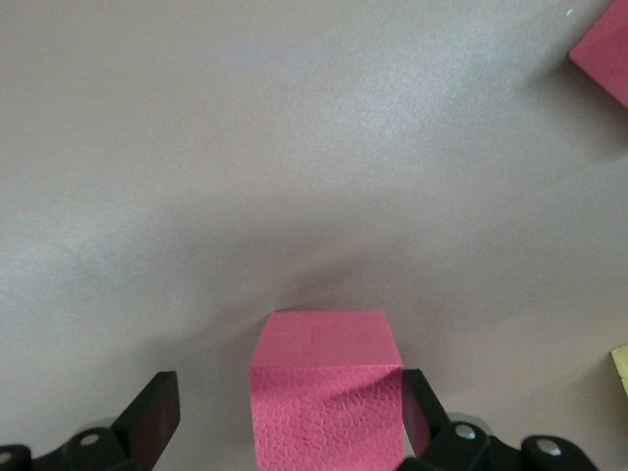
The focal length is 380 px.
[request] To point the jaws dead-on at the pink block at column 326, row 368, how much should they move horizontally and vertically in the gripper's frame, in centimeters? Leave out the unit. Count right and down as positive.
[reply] (1.4, -1.2)
